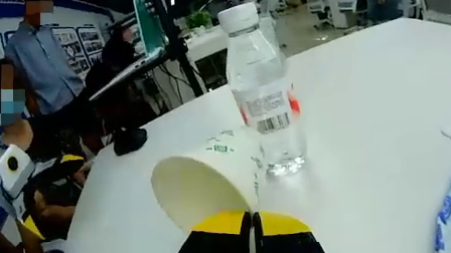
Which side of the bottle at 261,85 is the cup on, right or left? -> left
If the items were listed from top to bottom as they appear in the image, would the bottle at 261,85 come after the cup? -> no
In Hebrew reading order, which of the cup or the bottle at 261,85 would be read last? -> the cup
